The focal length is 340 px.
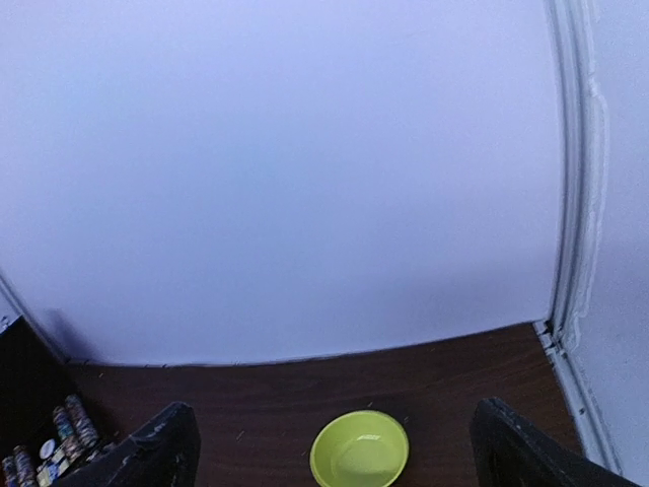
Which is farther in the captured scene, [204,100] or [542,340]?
[542,340]

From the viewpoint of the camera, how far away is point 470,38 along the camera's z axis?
30.7cm

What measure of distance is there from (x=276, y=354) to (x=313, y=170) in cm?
33.2

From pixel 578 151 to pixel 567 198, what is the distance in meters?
0.064

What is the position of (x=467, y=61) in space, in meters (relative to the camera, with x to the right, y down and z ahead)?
(0.151, -0.196, 0.321)

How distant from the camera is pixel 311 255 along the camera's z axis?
463 mm

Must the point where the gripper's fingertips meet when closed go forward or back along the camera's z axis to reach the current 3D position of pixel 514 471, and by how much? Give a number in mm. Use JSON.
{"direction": "back", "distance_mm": 29}

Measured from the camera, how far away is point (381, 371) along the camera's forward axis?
1.614 ft

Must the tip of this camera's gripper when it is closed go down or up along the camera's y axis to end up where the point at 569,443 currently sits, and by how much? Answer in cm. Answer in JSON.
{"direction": "down", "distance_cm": 18.8}

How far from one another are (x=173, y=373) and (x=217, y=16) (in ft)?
2.025

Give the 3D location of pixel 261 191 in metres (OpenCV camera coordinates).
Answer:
(-0.086, -0.062, 0.426)

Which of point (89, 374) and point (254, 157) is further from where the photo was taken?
point (89, 374)

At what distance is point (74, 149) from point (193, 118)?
228 millimetres

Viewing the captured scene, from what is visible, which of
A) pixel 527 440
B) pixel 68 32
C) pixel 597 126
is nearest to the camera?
pixel 527 440

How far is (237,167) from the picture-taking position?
41.4cm

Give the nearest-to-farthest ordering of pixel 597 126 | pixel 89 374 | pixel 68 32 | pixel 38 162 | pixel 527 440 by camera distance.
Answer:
pixel 527 440
pixel 597 126
pixel 68 32
pixel 38 162
pixel 89 374

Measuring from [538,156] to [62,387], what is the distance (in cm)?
96.0

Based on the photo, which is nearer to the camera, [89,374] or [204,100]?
[204,100]

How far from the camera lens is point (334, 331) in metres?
0.527

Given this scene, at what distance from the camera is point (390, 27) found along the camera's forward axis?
12.37 inches

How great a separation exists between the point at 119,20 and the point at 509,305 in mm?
681

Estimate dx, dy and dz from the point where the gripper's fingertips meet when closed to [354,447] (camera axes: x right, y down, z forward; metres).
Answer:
(0.030, 0.205, 0.287)

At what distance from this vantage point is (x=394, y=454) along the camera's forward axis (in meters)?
0.344

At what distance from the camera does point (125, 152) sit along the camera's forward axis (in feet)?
1.366

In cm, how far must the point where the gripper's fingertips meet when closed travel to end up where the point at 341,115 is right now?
33.9

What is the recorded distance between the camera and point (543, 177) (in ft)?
1.218

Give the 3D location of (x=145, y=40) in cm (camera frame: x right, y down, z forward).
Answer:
(-22.8, -24.9, 33.6)
